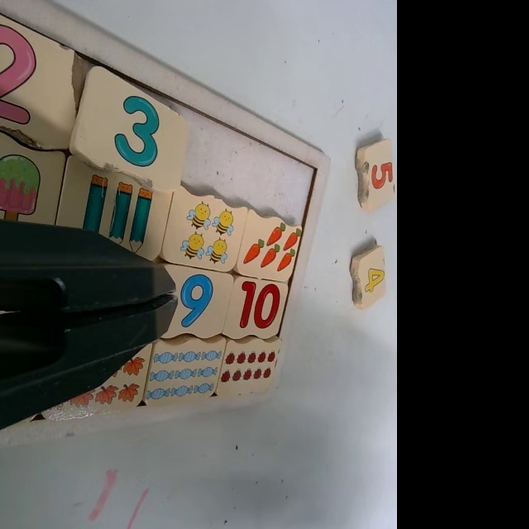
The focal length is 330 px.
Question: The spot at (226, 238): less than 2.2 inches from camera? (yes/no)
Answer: no

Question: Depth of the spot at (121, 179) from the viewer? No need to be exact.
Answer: Looks like 4 inches.

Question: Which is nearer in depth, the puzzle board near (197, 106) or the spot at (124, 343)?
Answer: That's the spot at (124, 343).

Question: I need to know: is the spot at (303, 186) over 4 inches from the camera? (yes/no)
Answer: yes

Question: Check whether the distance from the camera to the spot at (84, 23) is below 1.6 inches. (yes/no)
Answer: no

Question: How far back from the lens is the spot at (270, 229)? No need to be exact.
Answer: That's 6 inches.

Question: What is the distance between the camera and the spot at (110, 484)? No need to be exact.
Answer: Depth: 5 inches.

